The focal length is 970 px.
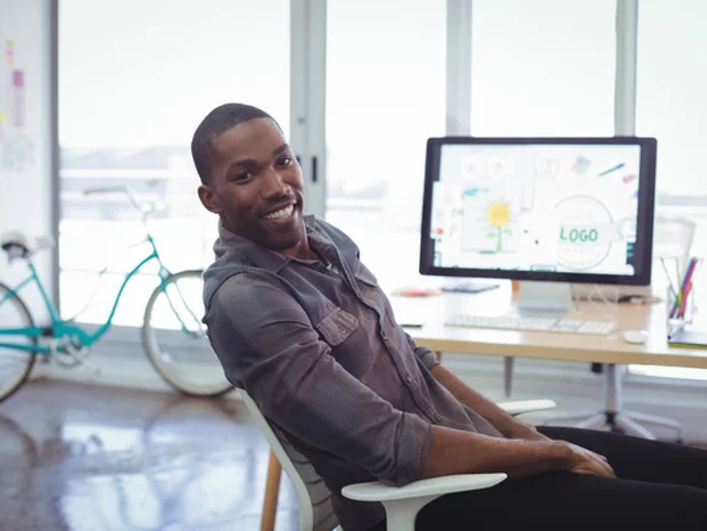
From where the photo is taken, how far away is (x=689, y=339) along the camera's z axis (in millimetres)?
2256

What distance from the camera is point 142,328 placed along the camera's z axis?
15.4ft

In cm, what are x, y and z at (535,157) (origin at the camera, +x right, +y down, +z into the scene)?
(49, -29, 262)

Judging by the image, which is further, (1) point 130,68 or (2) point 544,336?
(1) point 130,68

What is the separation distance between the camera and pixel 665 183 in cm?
404

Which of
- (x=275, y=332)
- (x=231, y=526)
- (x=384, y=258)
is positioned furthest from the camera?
(x=384, y=258)

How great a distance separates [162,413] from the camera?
438 centimetres

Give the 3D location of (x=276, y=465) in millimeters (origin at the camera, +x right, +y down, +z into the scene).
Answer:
(-206, 535, 2594)

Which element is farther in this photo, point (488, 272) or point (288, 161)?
point (488, 272)

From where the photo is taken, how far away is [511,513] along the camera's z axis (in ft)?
5.10

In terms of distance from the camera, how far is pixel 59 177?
17.2 feet

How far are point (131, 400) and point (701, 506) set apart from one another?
352 cm

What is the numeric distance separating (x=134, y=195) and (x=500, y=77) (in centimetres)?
190

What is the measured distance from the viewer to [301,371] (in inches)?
60.4

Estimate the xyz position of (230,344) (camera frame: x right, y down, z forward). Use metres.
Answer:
(-0.20, 0.13, 1.58)

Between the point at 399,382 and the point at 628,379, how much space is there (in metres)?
2.62

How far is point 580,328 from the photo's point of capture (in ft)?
7.88

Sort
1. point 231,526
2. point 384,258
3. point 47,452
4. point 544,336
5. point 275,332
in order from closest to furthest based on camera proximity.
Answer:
point 275,332 → point 544,336 → point 231,526 → point 47,452 → point 384,258

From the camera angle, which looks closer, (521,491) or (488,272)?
(521,491)

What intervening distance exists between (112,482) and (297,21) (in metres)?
2.31

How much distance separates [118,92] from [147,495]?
2.51 metres

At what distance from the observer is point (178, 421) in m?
4.25

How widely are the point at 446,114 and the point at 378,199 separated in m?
0.59
